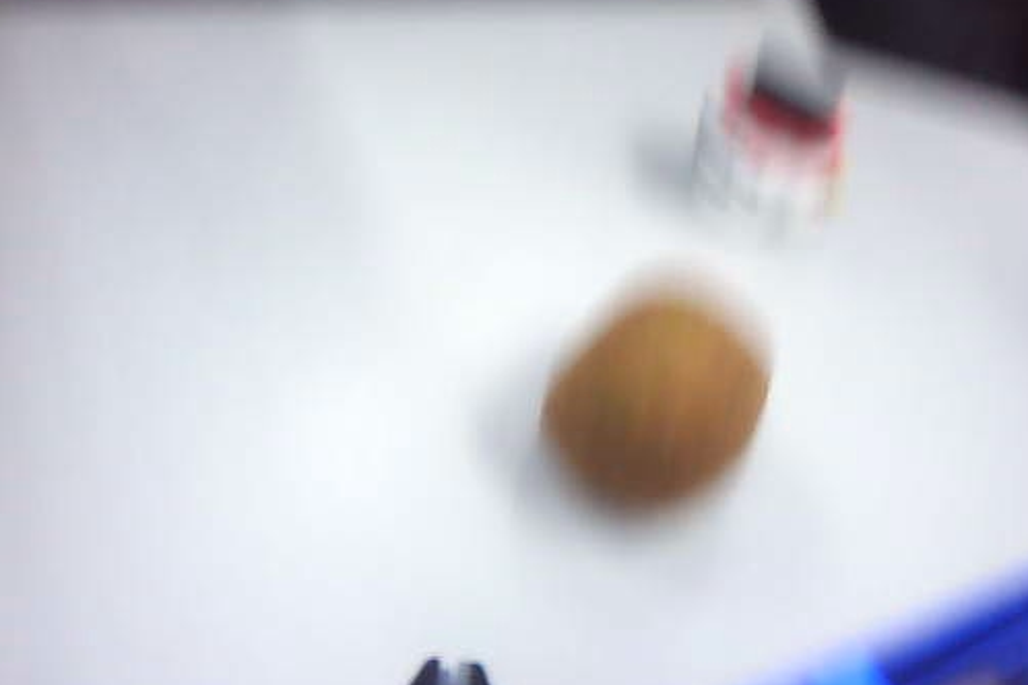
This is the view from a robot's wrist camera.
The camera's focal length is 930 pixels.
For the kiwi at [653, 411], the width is 5.4 cm.
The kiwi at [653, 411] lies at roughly 22.4 cm from the camera.
